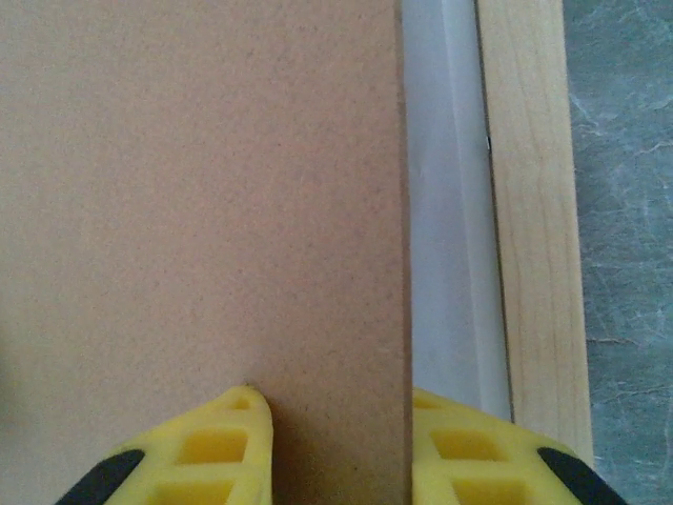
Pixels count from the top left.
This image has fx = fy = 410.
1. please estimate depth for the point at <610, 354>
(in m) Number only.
0.12
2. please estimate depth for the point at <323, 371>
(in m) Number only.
0.07
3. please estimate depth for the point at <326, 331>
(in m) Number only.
0.07
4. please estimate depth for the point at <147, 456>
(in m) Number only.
0.06
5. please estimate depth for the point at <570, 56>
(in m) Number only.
0.11
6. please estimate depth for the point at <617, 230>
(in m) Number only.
0.12
